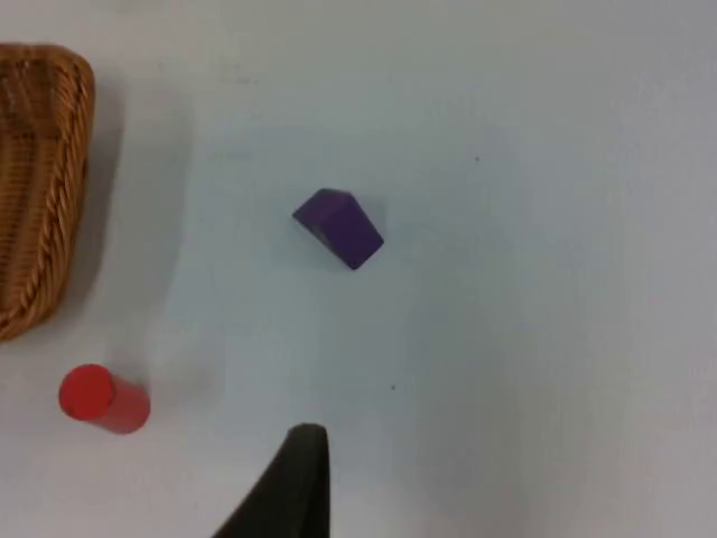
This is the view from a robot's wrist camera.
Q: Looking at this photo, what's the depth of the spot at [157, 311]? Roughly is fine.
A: 434mm
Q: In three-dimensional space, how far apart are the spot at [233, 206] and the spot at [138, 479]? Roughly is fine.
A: 182mm
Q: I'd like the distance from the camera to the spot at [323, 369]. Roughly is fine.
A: 415mm
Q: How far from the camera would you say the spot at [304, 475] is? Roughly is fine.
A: 96mm
